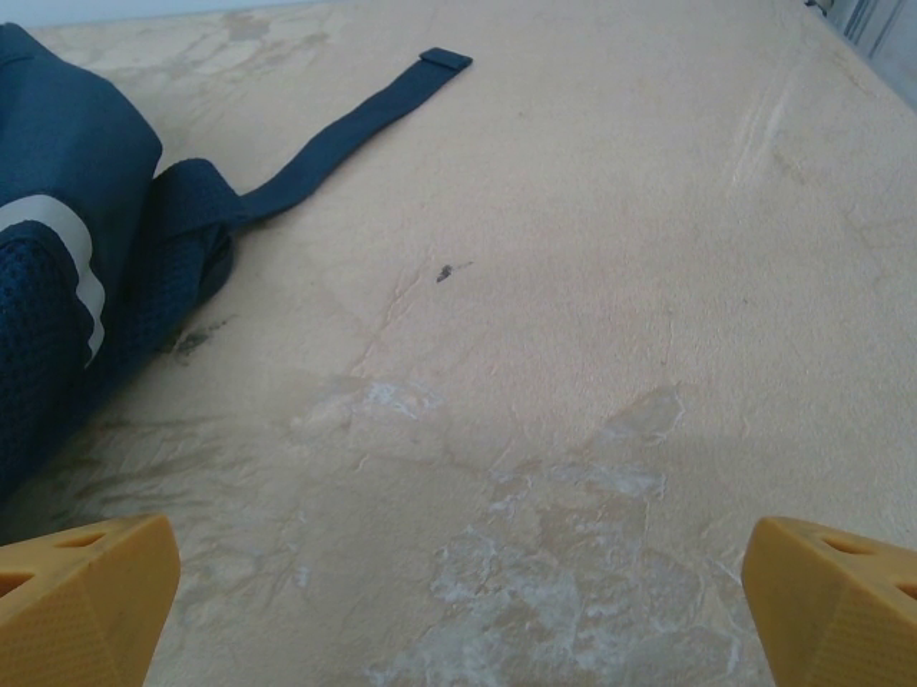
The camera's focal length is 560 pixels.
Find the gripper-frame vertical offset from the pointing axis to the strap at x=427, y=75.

Up by 7.1 cm.

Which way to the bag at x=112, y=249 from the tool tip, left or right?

Left.

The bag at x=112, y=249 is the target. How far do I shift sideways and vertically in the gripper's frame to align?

Left by 10.2 cm and up by 2.7 cm.

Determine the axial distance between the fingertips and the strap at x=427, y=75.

26.3 cm.

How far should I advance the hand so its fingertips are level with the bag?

8.7 cm.

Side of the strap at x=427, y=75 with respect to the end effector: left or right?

Left.

